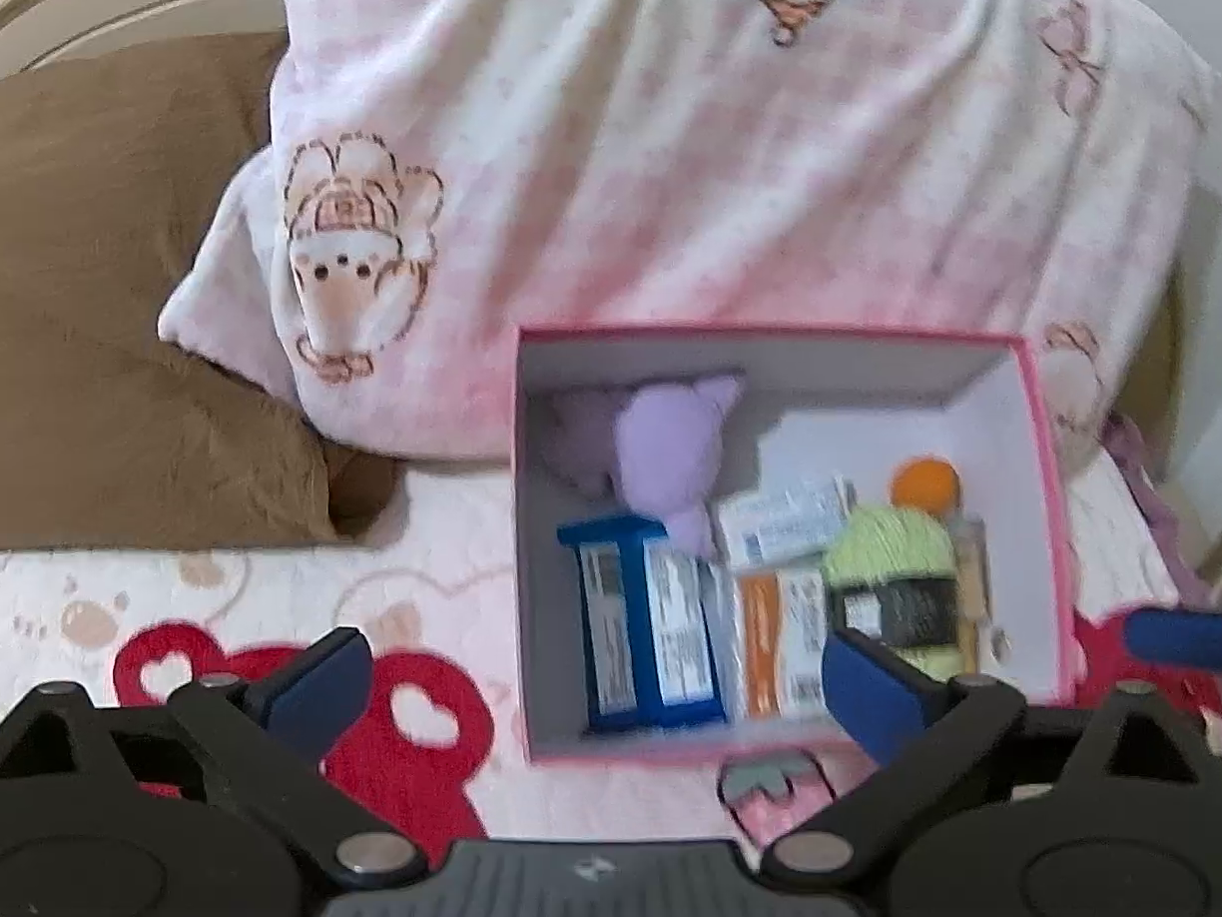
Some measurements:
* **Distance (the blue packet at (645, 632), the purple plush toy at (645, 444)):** 10.7 cm
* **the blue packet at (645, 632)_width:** 6.7 cm
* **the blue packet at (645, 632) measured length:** 12.2 cm
